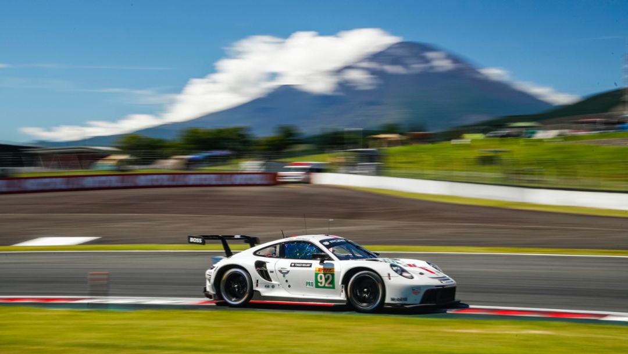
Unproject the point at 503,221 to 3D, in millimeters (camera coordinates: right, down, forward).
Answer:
(7386, 1747, 24594)

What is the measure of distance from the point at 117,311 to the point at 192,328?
2.08 metres

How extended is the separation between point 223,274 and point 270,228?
1365 cm

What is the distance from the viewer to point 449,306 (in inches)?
386

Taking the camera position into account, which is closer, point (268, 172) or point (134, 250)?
point (134, 250)

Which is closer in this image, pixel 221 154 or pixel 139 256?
pixel 139 256

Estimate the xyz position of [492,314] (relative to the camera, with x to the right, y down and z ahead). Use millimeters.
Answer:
(2613, 2012, 9242)

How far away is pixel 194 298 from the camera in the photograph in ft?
36.2

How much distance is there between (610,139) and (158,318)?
187ft

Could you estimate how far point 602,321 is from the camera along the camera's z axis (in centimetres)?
861

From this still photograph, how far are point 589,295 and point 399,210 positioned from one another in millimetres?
18370

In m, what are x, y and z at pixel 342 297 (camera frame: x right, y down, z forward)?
(0.42, 1.79, 9.33)

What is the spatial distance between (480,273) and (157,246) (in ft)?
33.6

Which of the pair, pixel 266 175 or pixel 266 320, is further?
pixel 266 175

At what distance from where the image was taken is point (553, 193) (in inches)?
1150

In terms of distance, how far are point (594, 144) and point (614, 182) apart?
32475mm

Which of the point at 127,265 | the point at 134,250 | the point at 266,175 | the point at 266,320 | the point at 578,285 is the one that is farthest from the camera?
the point at 266,175

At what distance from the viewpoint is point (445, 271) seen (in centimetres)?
1326

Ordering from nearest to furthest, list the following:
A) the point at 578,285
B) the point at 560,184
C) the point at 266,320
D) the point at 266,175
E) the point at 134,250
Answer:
the point at 266,320
the point at 578,285
the point at 134,250
the point at 560,184
the point at 266,175

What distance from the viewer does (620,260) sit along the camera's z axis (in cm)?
1445

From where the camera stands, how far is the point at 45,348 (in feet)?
23.1

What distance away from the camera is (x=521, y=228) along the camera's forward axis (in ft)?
72.0

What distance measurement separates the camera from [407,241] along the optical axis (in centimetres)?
1934
